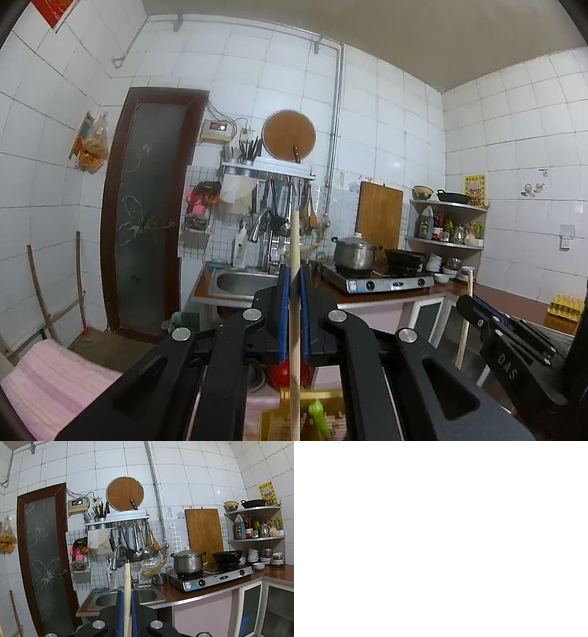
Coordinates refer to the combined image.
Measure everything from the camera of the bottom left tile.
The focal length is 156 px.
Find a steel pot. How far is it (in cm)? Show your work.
Location: (187, 561)
Edges: (188, 549), (188, 573)
Span in pixels = 573 - 549 = 24 px
Physical span ≈ 18.0 cm
Distance from the camera = focal length · physical span / span in pixels = 156 · 18.0 / 24 = 117.0 cm
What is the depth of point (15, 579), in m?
1.465
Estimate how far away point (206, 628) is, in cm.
100.6
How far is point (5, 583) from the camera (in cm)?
138.5
